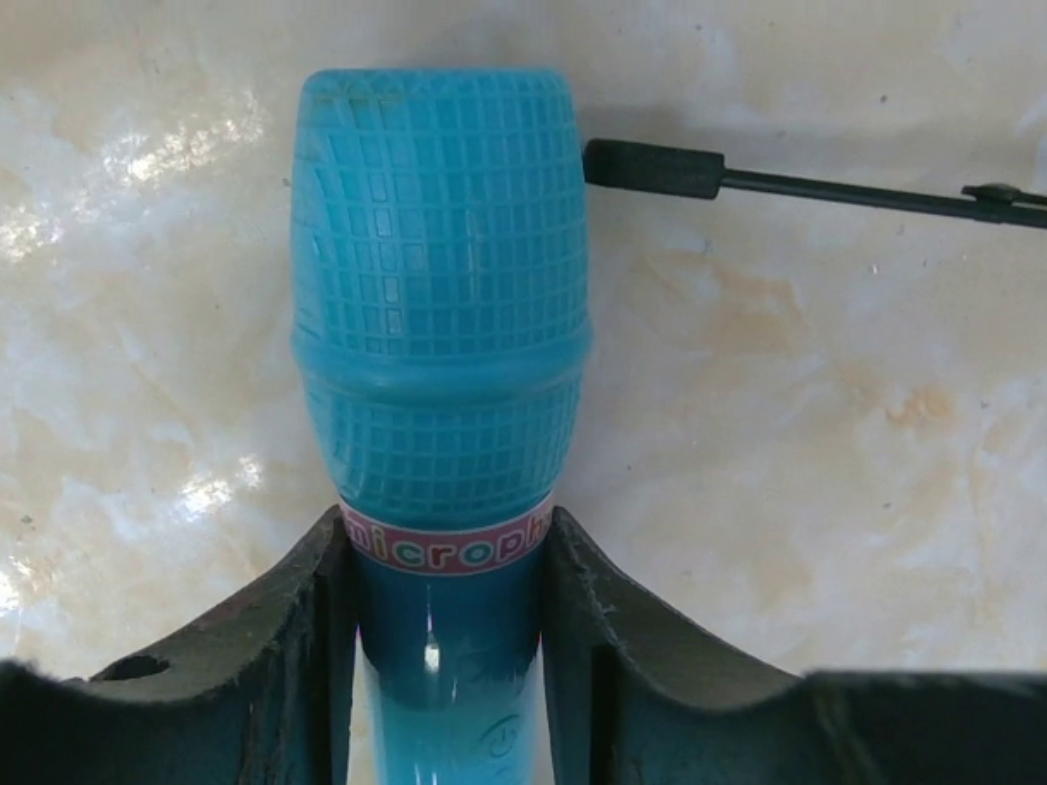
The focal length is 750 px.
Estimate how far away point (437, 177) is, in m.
0.09
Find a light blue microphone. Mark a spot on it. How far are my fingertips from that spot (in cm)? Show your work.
Where the fingertips would meet: at (453, 520), depth ≈ 14.9 cm
Light blue microphone: at (439, 236), depth ≈ 9.3 cm
Ahead = object depth − fingertip depth = 9.3 − 14.9 = -5.6 cm
Right of the fingertips ≈ 0.0 cm
Down from the fingertips ≈ -4.3 cm
Total distance = √(ahead² + right² + down²) = √((-5.6)² + 0.0² + (-4.3)²) = 7.1 cm
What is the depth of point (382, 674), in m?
0.13
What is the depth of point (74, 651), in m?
0.15
